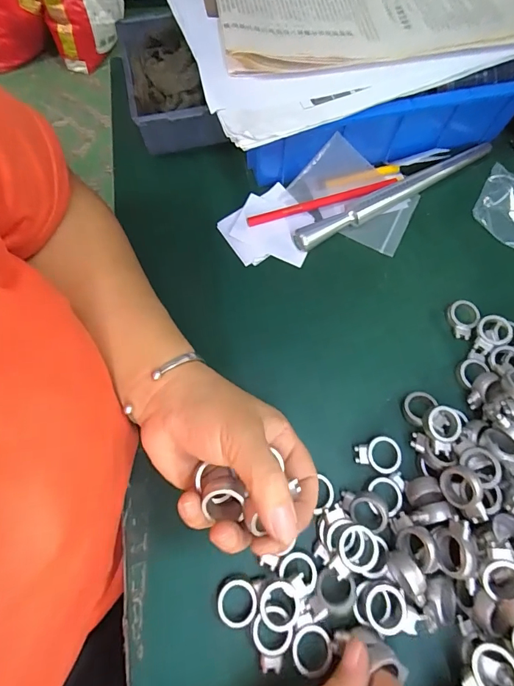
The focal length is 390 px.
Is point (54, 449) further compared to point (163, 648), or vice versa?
point (163, 648)

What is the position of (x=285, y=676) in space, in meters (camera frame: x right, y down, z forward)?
(0.019, 0.204, 0.283)

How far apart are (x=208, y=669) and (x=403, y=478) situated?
0.176 metres

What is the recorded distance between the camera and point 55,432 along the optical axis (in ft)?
0.652

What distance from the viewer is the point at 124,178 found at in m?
0.390

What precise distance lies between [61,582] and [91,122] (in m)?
1.693

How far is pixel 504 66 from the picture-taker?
297 mm

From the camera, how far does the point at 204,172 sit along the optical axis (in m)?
0.397

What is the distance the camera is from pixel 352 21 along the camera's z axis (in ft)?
0.983

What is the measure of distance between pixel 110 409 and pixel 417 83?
13.48 inches

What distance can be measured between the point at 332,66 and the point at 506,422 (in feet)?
1.028

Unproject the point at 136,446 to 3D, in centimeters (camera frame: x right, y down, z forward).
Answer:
(-8.8, 7.0, 30.9)

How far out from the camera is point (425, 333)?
0.343m

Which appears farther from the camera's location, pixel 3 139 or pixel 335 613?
pixel 335 613

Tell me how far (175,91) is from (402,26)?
0.216m

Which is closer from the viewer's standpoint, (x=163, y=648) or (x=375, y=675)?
(x=375, y=675)

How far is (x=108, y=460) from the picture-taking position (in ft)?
0.847

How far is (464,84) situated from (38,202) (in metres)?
0.346

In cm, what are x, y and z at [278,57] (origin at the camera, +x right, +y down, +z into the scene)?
(1.8, -24.3, 29.4)

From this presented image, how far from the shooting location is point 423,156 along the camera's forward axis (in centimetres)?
35.8

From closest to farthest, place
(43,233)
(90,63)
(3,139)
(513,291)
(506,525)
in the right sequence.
(3,139), (43,233), (506,525), (513,291), (90,63)

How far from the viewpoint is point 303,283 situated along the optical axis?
0.357m

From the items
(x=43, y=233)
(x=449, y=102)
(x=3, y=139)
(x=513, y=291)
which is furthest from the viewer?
(x=513, y=291)
